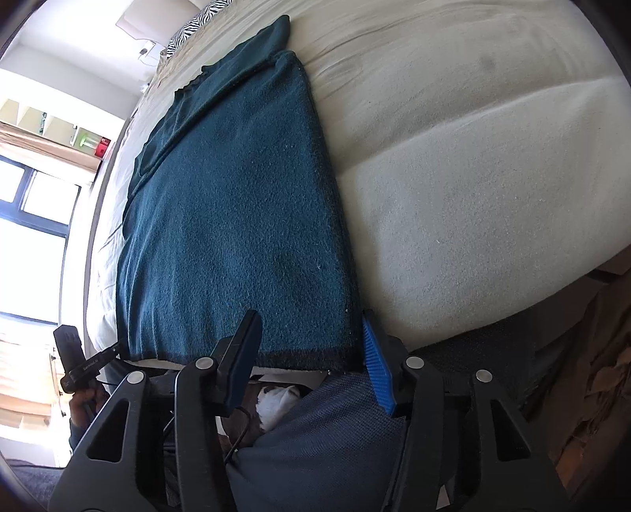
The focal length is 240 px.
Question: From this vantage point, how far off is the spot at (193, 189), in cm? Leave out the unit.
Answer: 28.8

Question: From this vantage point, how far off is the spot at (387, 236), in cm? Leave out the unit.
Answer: 14.3

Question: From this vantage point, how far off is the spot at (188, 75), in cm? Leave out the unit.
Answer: 51.1

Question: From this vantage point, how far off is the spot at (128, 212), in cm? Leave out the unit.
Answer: 45.0

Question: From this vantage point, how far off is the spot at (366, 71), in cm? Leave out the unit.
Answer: 18.3

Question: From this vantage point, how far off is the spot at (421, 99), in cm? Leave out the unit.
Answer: 14.7

